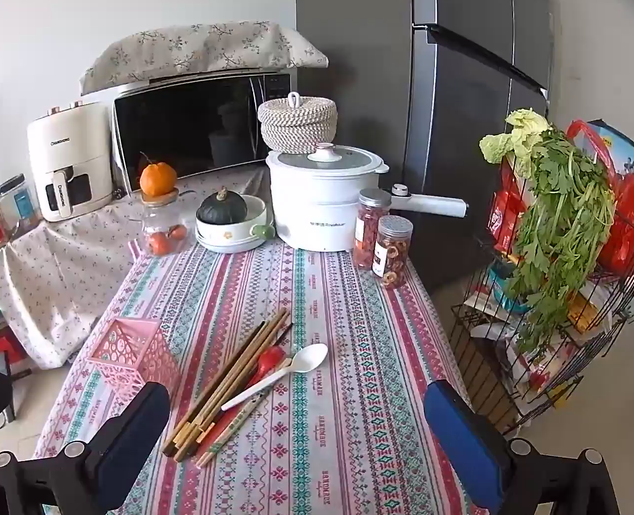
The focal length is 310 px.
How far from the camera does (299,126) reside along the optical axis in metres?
0.557

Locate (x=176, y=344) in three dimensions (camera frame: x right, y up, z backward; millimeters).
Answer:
(-210, -126, -409)

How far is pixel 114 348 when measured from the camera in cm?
30.4

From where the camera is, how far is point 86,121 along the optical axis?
531 millimetres

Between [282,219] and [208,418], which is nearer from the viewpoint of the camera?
[208,418]

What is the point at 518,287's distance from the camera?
323 mm

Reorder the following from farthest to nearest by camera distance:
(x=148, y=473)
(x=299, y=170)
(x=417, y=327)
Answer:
1. (x=299, y=170)
2. (x=417, y=327)
3. (x=148, y=473)

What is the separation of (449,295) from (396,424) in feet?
2.482

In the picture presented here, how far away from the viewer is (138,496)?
8.26 inches

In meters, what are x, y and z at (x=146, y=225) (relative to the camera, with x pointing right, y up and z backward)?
(-0.354, 0.076, -0.570)

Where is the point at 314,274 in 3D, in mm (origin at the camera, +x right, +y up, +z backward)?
(-4, -31, -560)

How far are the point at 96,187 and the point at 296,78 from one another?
24.09 inches

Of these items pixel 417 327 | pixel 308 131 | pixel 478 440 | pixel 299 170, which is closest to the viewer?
pixel 478 440

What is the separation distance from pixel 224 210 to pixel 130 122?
1.055 ft

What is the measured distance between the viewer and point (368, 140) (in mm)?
799

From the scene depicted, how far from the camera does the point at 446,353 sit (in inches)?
15.84

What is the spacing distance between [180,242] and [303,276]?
30.0 cm

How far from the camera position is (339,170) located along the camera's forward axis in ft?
1.704

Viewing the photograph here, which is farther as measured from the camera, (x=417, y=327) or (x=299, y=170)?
(x=299, y=170)

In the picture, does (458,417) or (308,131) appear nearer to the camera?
(458,417)

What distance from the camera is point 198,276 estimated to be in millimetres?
546

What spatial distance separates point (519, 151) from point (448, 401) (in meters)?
0.408

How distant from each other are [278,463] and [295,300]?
0.897 feet
